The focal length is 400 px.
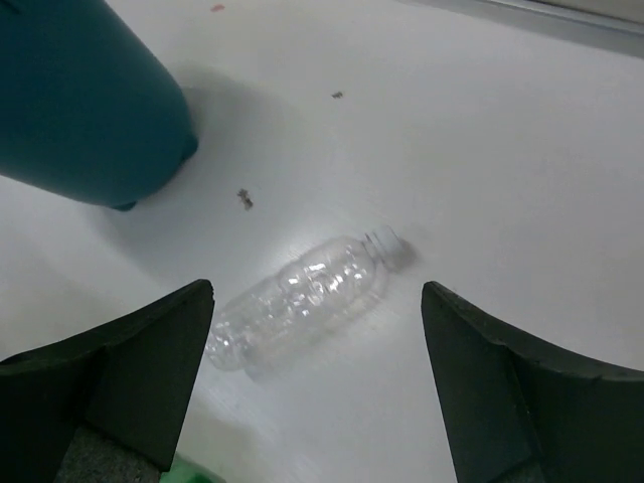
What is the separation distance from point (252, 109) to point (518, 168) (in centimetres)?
33.0

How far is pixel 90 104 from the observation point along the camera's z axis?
0.372m

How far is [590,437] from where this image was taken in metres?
0.056

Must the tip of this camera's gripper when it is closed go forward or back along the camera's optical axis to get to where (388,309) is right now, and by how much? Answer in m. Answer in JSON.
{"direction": "forward", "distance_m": 0.237}

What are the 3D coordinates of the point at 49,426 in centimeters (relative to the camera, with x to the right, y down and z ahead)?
(-4.7, 3.1, 6.5)

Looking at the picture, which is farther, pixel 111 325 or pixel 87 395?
pixel 111 325

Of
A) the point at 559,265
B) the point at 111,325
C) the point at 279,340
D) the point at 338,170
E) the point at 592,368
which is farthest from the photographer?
the point at 338,170

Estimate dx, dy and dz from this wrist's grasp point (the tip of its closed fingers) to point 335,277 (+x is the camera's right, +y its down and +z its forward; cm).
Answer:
(1.0, 1.9, 23.8)

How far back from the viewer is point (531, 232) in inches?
14.40

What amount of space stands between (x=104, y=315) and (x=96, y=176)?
17.8cm

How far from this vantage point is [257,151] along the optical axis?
49.1cm

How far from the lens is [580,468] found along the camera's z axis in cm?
5.8

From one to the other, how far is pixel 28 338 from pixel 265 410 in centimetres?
36.3

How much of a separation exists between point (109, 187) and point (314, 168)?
243 mm

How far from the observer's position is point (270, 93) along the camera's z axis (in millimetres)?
513

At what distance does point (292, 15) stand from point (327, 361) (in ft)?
1.504

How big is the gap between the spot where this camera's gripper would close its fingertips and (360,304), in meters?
0.254

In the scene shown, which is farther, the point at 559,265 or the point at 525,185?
the point at 525,185

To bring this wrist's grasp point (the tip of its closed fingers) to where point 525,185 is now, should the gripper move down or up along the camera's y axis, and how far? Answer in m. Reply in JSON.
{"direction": "up", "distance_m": 0.070}

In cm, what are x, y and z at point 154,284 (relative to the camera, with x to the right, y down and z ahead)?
(-21.7, 5.6, 48.3)

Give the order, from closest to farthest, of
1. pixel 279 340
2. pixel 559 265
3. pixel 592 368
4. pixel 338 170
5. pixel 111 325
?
pixel 592 368, pixel 111 325, pixel 559 265, pixel 279 340, pixel 338 170

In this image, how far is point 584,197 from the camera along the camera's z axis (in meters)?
0.361

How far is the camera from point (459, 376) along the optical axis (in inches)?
4.08

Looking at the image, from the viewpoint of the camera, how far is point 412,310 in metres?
0.379

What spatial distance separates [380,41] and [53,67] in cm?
34.7

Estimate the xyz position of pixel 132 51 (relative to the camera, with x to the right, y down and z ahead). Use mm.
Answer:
(-206, -194, 406)

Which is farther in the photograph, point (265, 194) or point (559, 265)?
point (265, 194)
